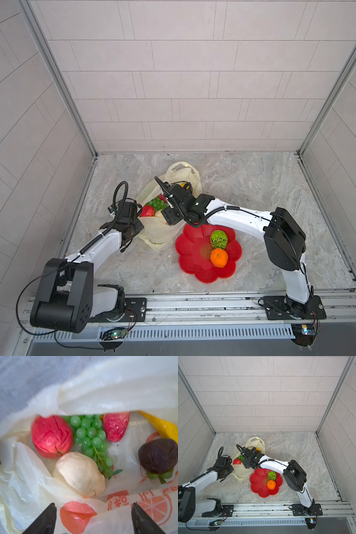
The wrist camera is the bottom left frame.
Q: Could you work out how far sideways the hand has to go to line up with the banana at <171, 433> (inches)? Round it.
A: 6 in right
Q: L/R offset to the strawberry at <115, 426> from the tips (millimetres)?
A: 45 mm right
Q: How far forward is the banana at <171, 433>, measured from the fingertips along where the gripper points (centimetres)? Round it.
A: 12 cm
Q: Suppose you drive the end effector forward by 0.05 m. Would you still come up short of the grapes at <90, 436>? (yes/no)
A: Yes
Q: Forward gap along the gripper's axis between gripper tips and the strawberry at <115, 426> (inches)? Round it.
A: 5 in
